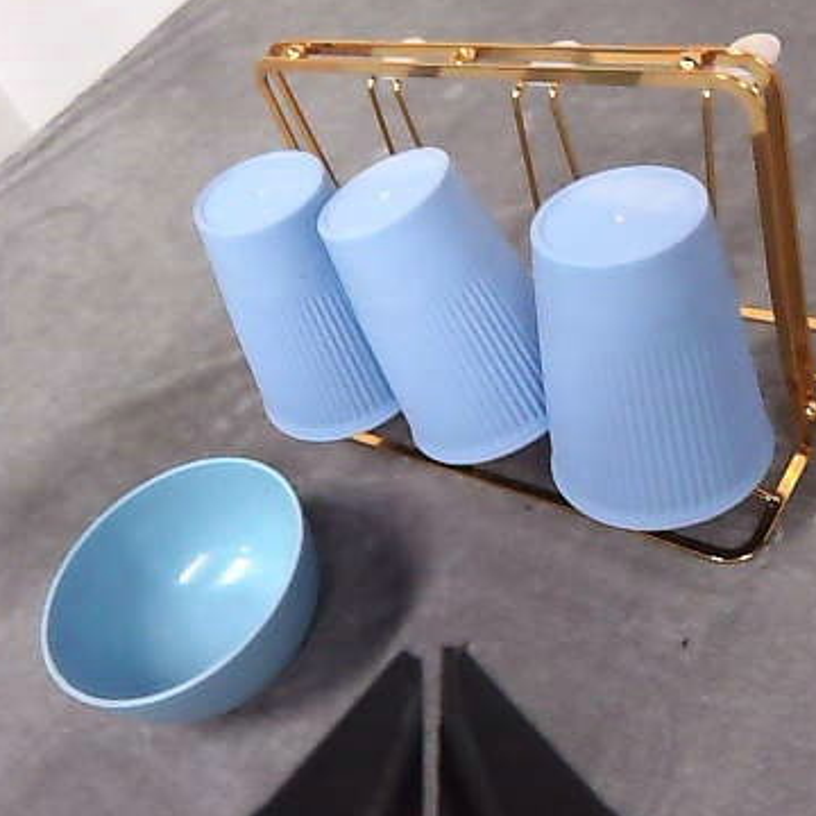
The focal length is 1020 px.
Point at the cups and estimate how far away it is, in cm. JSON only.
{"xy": [647, 350], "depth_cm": 31.9}
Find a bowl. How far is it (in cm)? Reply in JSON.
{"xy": [177, 585], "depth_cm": 47.1}
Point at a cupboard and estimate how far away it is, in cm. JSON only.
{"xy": [767, 239], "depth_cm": 34.4}
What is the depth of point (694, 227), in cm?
30.5
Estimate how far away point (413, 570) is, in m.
0.450
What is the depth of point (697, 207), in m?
0.310
